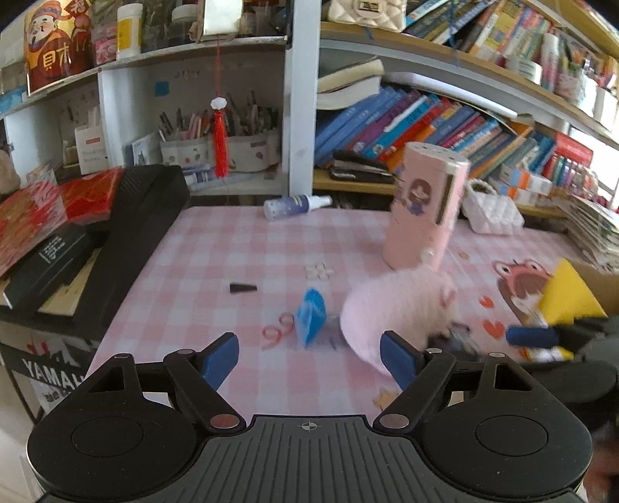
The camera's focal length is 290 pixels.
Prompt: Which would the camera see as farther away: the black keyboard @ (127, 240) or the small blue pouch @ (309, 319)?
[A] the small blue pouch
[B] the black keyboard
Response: B

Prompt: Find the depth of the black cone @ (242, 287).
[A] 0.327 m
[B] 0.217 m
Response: A

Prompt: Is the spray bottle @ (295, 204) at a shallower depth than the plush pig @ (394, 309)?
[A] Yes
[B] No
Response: B

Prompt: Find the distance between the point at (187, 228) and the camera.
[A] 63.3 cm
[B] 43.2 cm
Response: B

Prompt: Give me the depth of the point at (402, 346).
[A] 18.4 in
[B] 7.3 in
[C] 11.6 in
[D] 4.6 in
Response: D

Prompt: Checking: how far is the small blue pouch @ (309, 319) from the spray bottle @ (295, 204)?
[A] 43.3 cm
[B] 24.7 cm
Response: B

